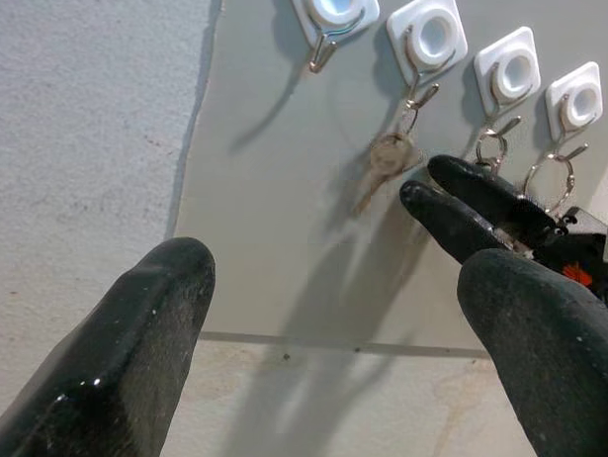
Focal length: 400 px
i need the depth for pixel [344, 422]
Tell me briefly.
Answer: I'd say 322 millimeters.
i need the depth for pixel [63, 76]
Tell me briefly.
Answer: I'd say 188 millimeters.
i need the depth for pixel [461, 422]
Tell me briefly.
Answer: I'd say 365 millimeters.
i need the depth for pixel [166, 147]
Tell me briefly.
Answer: I'd say 211 millimeters.
